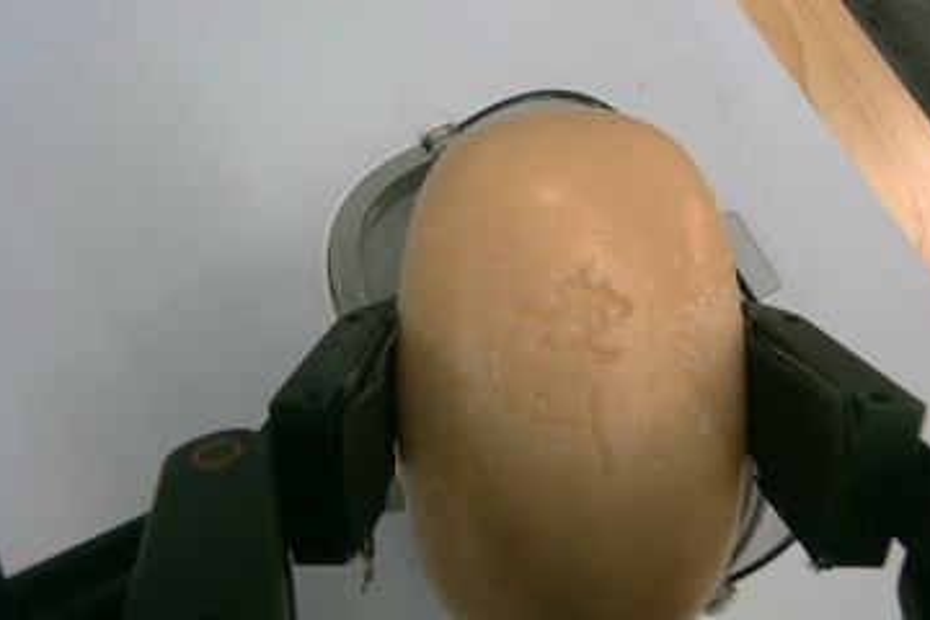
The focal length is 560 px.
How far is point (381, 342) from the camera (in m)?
0.084
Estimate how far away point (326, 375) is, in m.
0.072
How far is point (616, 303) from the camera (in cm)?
7.2
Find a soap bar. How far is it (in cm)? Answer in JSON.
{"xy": [569, 324], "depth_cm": 7.2}
